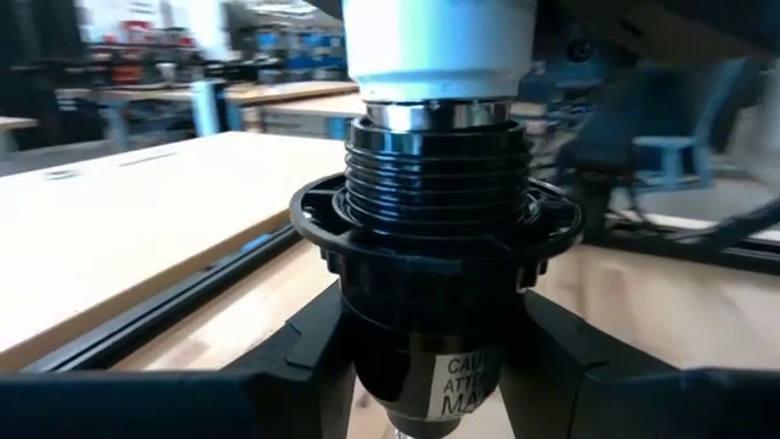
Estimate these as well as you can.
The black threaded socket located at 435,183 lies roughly 48 mm from the fingertips.
